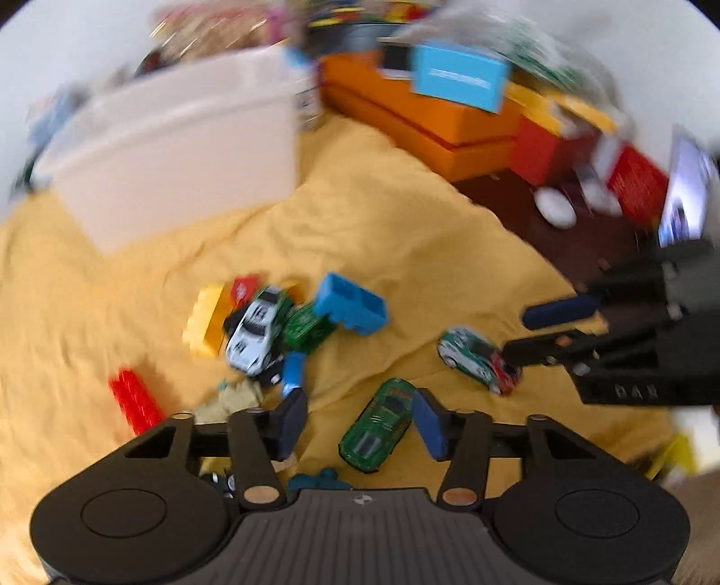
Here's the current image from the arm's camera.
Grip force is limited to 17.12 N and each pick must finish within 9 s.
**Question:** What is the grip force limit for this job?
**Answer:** 17.12 N

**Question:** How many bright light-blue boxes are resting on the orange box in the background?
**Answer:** Just one

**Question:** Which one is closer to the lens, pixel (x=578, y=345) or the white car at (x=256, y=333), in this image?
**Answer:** pixel (x=578, y=345)

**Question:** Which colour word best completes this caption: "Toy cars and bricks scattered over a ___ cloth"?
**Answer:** Yellow

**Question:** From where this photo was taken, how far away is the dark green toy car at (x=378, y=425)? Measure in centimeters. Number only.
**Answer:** 18.9

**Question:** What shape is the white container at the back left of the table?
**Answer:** It is a rectangular, box-like container.

